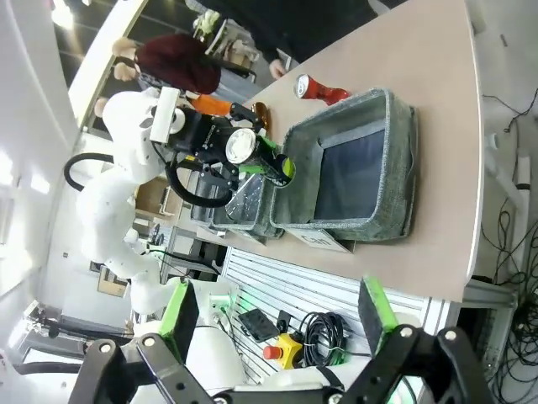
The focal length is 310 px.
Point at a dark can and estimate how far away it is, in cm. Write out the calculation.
Location: (249, 151)
Endpoints: (251, 173), (271, 142)
Apparent size = √((271 - 251)² + (173 - 142)²) = 37 px
Real size ≈ 5.5 cm
Distance = focal length · real size / apparent size = 310 · 5.5 / 37 = 46.1 cm
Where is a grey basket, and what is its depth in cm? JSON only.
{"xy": [372, 119], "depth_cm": 52.6}
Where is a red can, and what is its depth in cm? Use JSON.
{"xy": [307, 88], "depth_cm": 56.2}
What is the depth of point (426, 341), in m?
0.093
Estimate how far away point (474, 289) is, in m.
0.499
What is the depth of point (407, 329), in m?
0.097
